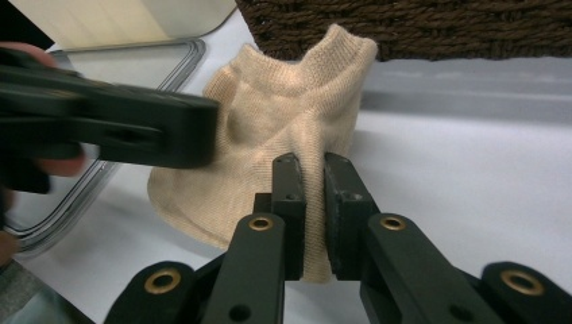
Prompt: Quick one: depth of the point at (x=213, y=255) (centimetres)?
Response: approx. 11.3 cm

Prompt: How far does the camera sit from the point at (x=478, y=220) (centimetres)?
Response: approx. 10.1 cm

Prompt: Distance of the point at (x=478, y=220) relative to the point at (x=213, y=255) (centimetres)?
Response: approx. 9.7 cm

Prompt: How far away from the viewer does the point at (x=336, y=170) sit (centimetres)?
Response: approx. 8.5 cm

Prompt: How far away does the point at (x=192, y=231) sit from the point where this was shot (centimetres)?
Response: approx. 11.0 cm

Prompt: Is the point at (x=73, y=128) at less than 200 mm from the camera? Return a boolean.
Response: true

